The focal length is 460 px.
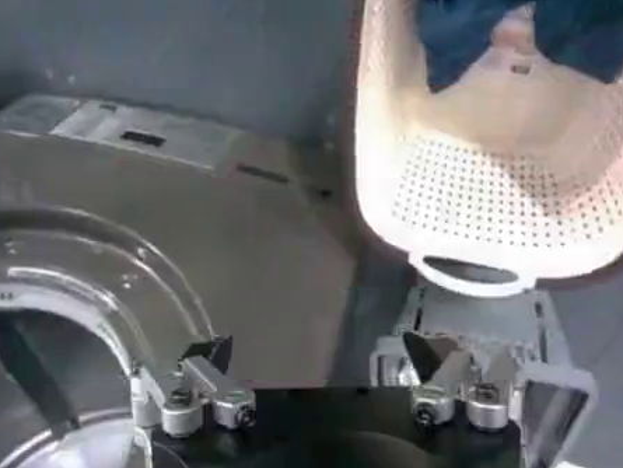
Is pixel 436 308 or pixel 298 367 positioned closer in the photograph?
pixel 298 367

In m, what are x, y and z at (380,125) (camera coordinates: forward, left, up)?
(0.490, -0.072, 0.114)

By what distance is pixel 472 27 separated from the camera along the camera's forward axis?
481 mm

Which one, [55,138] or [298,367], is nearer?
[298,367]

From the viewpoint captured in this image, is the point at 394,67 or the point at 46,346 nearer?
the point at 394,67

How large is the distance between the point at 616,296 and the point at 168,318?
643mm

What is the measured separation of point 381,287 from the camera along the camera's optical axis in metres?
0.74

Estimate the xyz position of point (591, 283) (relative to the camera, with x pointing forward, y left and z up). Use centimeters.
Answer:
(47.2, -28.4, -5.1)

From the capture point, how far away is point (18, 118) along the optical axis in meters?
0.69

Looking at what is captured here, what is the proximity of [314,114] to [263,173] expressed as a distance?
0.370ft

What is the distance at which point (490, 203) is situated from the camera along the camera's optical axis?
54.2cm

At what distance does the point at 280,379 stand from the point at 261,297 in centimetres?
9.3

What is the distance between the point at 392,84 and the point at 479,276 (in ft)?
0.77

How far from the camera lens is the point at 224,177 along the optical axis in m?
0.62

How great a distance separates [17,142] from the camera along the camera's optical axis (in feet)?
2.10

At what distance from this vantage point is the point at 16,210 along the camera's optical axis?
542 mm

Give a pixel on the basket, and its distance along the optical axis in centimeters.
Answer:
[525,159], 56.8 centimeters

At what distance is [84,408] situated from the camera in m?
0.79
